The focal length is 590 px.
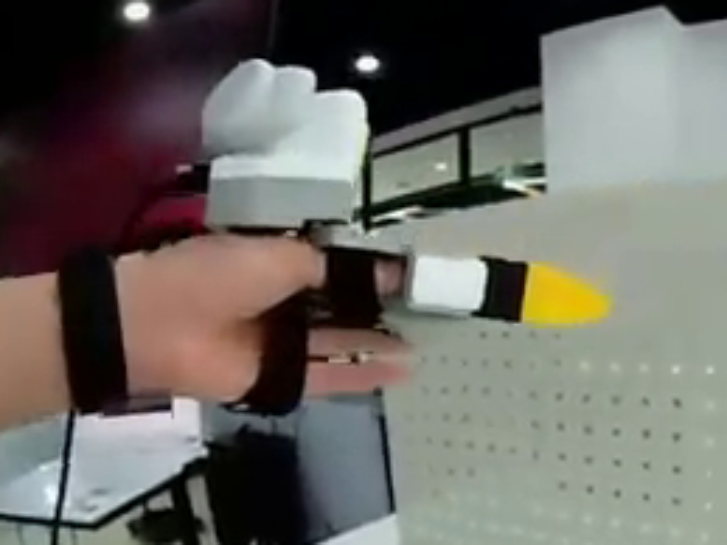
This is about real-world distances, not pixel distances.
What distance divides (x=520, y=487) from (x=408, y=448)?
145 mm

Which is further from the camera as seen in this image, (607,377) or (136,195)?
(136,195)

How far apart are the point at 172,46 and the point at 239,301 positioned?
2.334 feet

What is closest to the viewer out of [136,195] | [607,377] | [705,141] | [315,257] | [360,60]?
[315,257]

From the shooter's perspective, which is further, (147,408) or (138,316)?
(147,408)

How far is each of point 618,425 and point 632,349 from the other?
6.2 centimetres

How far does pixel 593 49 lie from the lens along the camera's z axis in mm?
2787

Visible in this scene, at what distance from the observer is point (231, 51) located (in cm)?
76.7

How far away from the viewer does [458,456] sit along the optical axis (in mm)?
542

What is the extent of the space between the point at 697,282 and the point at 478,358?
0.700ft

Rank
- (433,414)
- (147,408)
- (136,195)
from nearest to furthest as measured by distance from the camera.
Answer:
1. (433,414)
2. (136,195)
3. (147,408)

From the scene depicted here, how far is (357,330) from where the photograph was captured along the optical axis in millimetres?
275

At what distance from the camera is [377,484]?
7.343ft

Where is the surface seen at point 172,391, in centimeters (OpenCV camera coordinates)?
(-8.0, 4.3, 23.3)

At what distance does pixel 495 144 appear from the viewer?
4.074 metres

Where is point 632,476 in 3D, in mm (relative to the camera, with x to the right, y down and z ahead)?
(205, 154, 402)

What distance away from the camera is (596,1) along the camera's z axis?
2.958 metres

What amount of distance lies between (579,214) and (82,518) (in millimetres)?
621

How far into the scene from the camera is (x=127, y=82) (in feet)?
2.708

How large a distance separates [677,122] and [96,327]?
111.86 inches

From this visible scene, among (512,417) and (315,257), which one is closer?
(315,257)

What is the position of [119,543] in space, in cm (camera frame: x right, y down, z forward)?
(-146.6, 133.6, 290.4)

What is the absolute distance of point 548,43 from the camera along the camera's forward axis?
2.987 m
